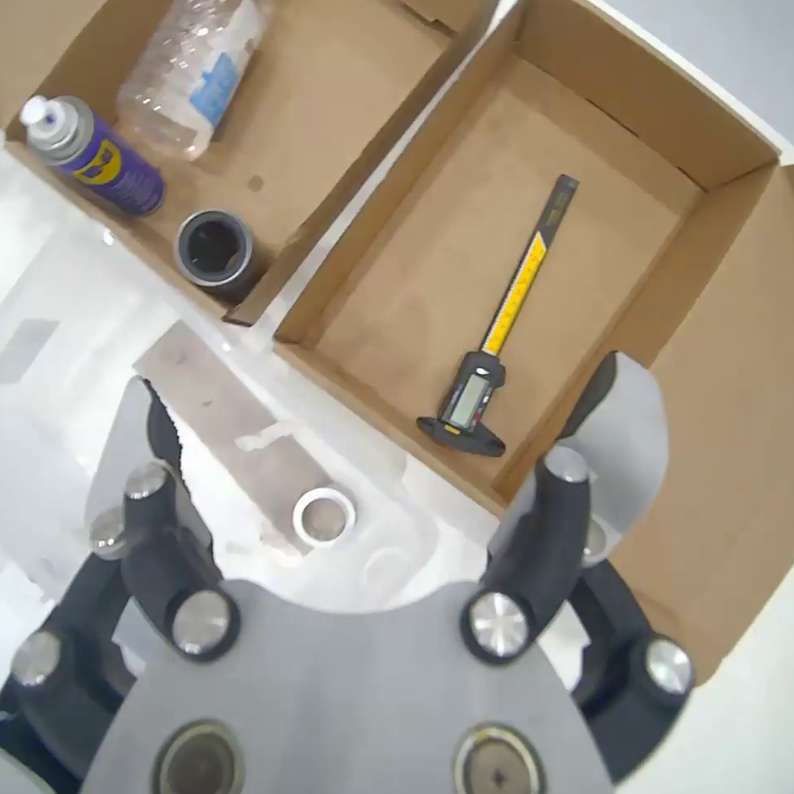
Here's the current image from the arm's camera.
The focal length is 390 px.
**Question:** Guess the length of the spray can seen at (98,161). Measure in centimeters. No need to be exact. Digits only.
**Answer:** 11

**Question:** I'm curious how wide the spray can seen at (98,161) is. Measure in centimeters. No need to be exact. Digits only.
**Answer:** 4

**Question:** How far is it from the socket seen at (215,254) over to the spray can seen at (98,161)? Measure in centimeters. No need to be exact. Digits only.
**Answer:** 9

**Question:** I want the one farther from the camera, the caliper seen at (515,305) or the spray can seen at (98,161).
**Answer:** caliper

